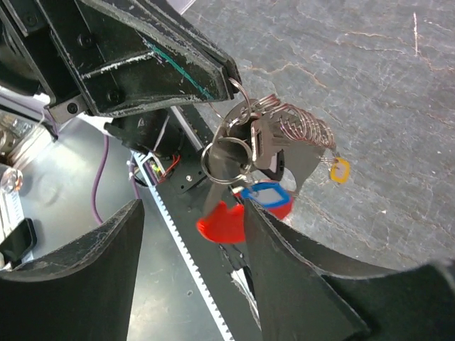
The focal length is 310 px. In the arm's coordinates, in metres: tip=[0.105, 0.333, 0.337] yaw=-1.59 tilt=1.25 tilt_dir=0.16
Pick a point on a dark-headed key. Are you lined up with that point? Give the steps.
Dark-headed key: pixel (265, 150)
Where the gripper would land if lowered vertically: (309, 248)
Gap right in the image: about 0.041 m (as if seen from straight overhead; perspective puts the point's pixel left of the landing spot)
Gap up in the image: about 0.019 m
Image right, in the arm's axes = (cos(yaw), sin(yaw)) = (cos(-1.59), sin(-1.59)) = (-0.019, -1.000)
Image up, in the arm's axes = (-sin(yaw), cos(yaw)) = (1.000, -0.019)
Move = gap right * image right + gap up * image up = 0.041 * (-0.019, -1.000) + 0.019 * (1.000, -0.019) = (0.018, -0.041) m
New position = tip + move = (0.105, 0.333) + (0.018, -0.041) = (0.123, 0.292) m
Length of the move = sqrt(0.018^2 + (-0.041)^2) = 0.045 m
Lined up (within 0.02 m)? 0.045 >= 0.02, so no
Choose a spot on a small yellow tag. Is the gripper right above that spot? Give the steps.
Small yellow tag: pixel (339, 170)
Where the gripper would land if lowered vertically: (309, 248)
Gap right in the image: about 0.054 m
Gap up in the image: about 0.100 m
Image right, in the arm's axes = (cos(yaw), sin(yaw)) = (cos(-1.59), sin(-1.59)) = (-0.019, -1.000)
Image up, in the arm's axes = (-sin(yaw), cos(yaw)) = (1.000, -0.019)
Move = gap right * image right + gap up * image up = 0.054 * (-0.019, -1.000) + 0.100 * (1.000, -0.019) = (0.099, -0.056) m
New position = tip + move = (0.105, 0.333) + (0.099, -0.056) = (0.204, 0.277) m
Length of the move = sqrt(0.099^2 + (-0.056)^2) = 0.114 m
Lined up (within 0.02 m)? 0.114 >= 0.02, so no
